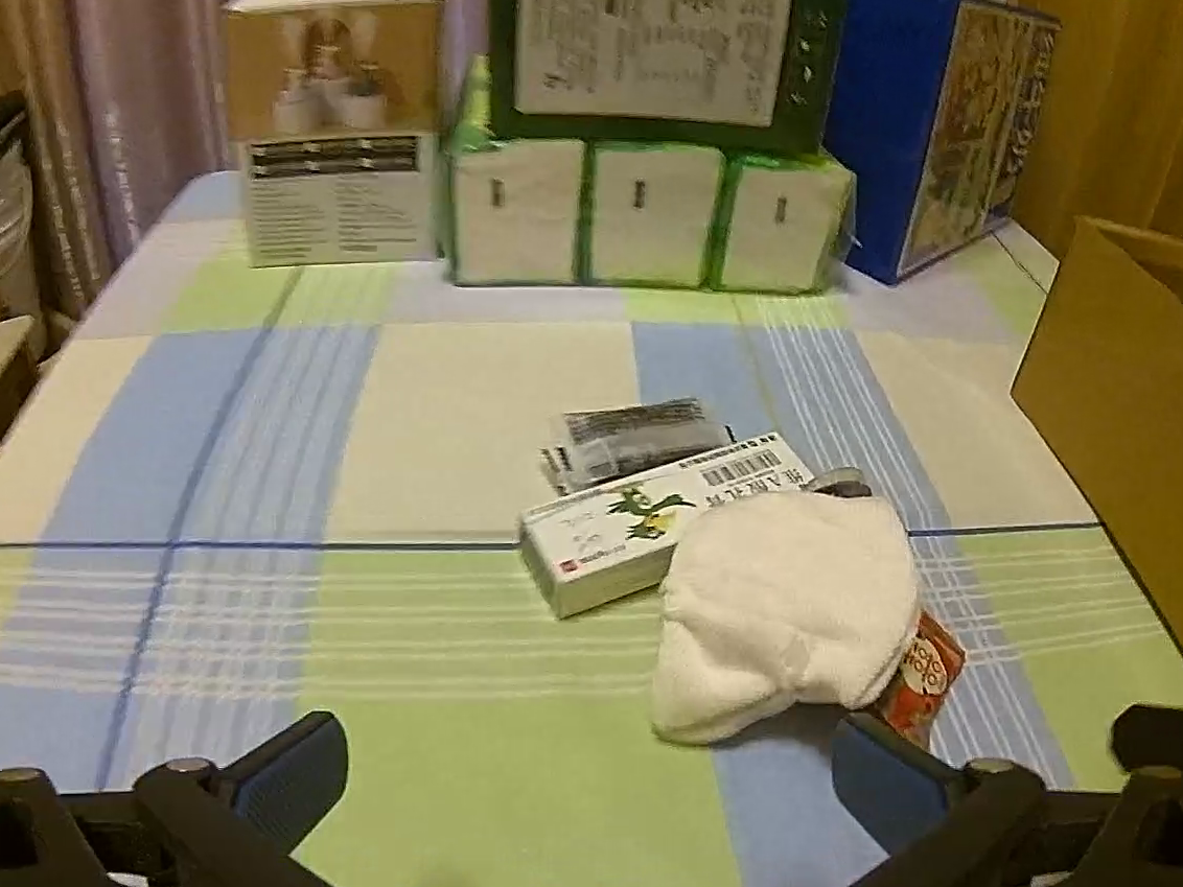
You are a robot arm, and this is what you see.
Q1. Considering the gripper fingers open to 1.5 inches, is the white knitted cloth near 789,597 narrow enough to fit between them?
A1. no

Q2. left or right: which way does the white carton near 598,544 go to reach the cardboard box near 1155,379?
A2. right

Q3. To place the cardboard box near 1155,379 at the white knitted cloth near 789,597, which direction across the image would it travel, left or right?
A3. left

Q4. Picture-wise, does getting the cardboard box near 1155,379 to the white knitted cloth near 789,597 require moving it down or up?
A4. down

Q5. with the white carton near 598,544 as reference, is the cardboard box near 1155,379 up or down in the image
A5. up

